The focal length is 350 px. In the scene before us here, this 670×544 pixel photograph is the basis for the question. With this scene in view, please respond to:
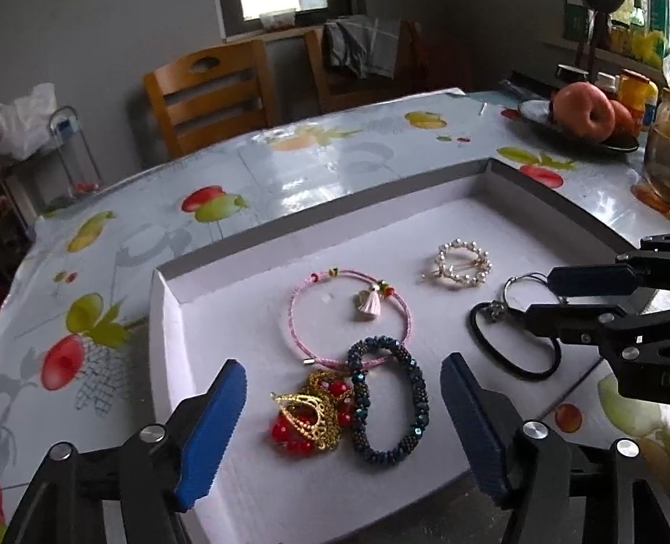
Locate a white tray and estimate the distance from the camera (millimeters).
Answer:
[165, 309], 200 millimeters

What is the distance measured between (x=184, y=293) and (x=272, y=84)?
1.046 meters

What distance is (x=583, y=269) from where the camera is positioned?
0.158 metres

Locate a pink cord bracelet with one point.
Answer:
(292,315)

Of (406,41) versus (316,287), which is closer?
(316,287)

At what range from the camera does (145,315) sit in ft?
0.767

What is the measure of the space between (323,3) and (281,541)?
149.4cm

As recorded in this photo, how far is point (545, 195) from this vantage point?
239 millimetres

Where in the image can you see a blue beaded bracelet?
[421, 388]

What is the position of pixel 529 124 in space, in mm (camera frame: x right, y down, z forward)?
(300, -231, 444)

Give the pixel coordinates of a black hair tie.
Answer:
[483,346]

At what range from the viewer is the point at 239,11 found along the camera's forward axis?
3.146 feet

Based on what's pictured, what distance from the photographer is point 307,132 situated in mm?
471

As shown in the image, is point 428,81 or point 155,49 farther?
point 428,81

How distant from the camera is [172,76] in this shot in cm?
88.3

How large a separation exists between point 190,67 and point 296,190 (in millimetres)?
910

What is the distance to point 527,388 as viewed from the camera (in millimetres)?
155

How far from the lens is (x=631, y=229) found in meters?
0.240

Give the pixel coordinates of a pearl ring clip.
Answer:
(480, 273)

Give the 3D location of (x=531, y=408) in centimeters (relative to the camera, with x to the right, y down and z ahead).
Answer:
(9.9, 6.9, 14.6)

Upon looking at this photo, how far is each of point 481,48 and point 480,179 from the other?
1.120m

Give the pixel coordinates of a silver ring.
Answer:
(514, 284)

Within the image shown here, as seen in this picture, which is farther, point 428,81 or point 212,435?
point 428,81
